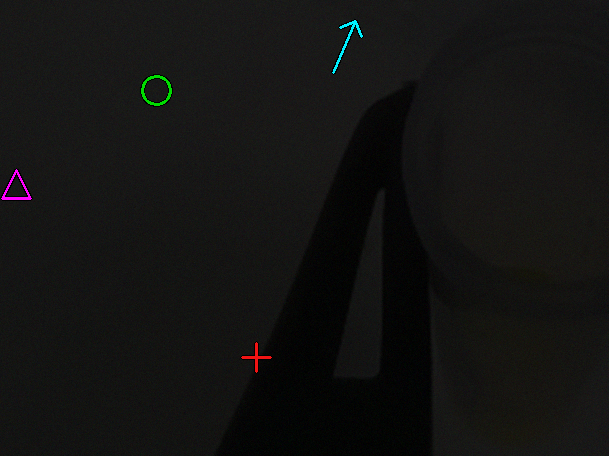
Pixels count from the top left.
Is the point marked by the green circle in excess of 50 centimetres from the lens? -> no
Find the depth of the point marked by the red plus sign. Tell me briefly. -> I'd estimate 27.7 centimetres.
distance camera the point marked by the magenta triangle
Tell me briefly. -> That's 30.9 centimetres.
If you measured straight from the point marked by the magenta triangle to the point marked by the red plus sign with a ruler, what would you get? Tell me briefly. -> About 10.6 centimetres, straight-line.
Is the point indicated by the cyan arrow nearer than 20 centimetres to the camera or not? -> no
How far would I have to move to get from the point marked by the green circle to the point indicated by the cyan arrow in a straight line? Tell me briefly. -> It comes to 7.5 centimetres.
